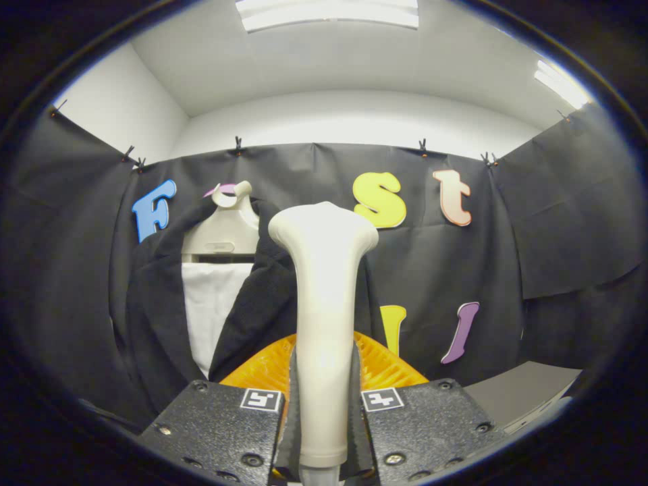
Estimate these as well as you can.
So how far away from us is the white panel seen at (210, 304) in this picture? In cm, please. Approximately 25 centimetres.
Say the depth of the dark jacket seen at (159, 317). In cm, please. Approximately 21 centimetres.
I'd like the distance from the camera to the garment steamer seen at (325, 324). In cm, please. Approximately 11 centimetres.
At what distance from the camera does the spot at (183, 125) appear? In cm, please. Approximately 136 centimetres.
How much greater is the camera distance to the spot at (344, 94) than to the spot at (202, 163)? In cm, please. Approximately 42 centimetres.
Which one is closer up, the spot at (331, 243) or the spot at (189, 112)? The spot at (331, 243).
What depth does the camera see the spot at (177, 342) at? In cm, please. Approximately 20 centimetres.
